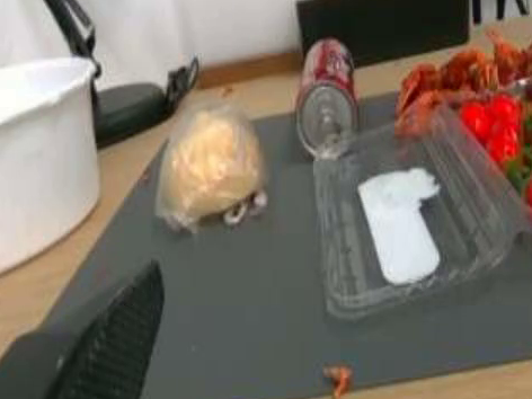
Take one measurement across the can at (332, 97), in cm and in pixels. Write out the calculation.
Actual span: about 4.9 cm
Opposite edges: (298, 97), (354, 97)
Span in the image = 354 - 298 = 56 px
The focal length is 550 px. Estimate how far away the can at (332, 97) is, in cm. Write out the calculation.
Depth = focal length * actual span / span in the image = 550 * 4.9 / 56 = 48.1 cm
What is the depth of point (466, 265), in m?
0.29
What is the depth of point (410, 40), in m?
0.74
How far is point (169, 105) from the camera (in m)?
0.69
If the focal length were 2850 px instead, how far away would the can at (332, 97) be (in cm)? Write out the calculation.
Depth = focal length * actual span / span in the image = 2850 * 4.9 / 56 = 249.4 cm
